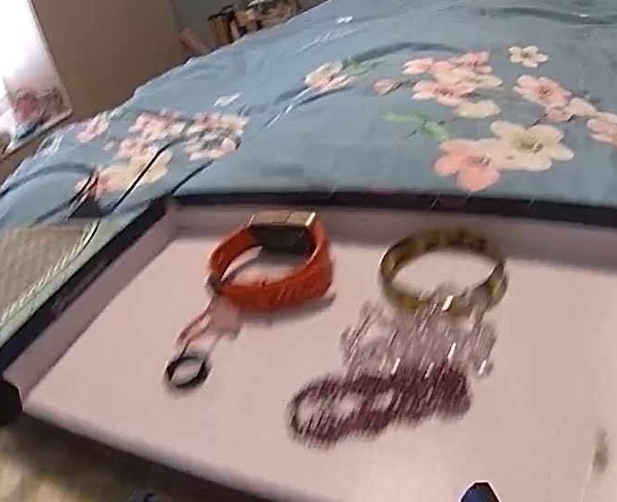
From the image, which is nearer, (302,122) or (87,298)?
(87,298)

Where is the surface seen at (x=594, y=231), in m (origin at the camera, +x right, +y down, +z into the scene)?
(0.141, -0.015, 0.256)

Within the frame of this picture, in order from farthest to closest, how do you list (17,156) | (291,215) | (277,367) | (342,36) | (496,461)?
1. (17,156)
2. (342,36)
3. (291,215)
4. (277,367)
5. (496,461)

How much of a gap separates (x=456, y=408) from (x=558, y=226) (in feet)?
0.385

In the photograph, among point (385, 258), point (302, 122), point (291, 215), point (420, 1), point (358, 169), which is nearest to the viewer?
point (385, 258)

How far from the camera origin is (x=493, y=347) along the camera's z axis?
0.752 feet

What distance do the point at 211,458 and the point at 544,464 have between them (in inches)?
5.09

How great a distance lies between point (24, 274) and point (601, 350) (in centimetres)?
40.8

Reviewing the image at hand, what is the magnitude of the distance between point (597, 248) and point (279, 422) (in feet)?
0.575

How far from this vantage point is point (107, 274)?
0.338 m

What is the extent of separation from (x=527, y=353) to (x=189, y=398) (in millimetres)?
151

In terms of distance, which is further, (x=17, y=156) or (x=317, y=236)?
(x=17, y=156)

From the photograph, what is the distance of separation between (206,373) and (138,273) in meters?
0.128

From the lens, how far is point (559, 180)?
0.474m

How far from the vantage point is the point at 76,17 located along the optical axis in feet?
7.685

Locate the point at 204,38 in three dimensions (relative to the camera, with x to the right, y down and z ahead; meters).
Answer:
(-0.542, -1.159, 2.863)

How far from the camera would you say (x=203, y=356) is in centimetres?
27.0

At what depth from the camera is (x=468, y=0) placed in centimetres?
120.7

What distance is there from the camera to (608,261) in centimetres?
25.4

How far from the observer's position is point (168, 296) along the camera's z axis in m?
0.326

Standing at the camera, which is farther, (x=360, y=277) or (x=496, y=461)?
(x=360, y=277)

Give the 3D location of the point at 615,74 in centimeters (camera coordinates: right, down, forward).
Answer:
(47.5, -30.0, 77.1)

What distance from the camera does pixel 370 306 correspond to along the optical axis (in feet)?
0.889
